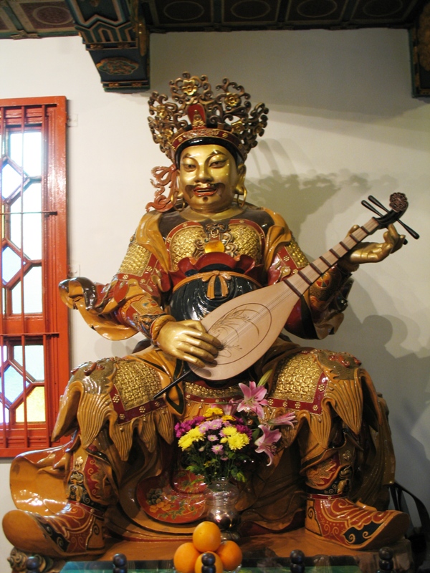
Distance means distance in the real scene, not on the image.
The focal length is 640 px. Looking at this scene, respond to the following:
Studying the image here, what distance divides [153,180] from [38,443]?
4.53 feet

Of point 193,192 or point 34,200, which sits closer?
point 193,192

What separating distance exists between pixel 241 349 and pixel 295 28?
2.06 metres

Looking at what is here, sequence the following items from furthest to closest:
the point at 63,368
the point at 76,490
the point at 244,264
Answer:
the point at 63,368, the point at 244,264, the point at 76,490

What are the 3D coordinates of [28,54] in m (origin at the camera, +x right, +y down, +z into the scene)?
(-1.01, -1.26, 3.46)

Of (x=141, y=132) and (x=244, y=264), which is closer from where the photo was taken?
(x=244, y=264)

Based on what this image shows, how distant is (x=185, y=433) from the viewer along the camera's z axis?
6.94 feet

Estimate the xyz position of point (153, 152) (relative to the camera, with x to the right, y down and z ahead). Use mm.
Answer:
(-321, -704, 3336)

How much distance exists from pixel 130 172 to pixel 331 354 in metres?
1.58

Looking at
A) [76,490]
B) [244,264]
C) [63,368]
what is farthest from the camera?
[63,368]

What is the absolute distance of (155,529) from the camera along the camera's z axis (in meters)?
2.26

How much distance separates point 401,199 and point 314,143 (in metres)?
1.15

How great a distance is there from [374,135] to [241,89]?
946 mm

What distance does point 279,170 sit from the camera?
132 inches

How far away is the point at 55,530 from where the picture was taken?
6.49 feet

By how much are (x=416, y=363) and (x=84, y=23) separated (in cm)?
229

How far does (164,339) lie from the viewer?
2.26m

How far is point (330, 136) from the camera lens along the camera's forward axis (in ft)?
11.0

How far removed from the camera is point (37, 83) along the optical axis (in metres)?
3.41

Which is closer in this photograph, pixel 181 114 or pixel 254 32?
pixel 181 114

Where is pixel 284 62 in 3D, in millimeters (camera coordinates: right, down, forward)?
(375, -1203, 3418)

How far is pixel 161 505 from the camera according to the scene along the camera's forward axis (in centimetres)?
229

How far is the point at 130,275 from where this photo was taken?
103 inches
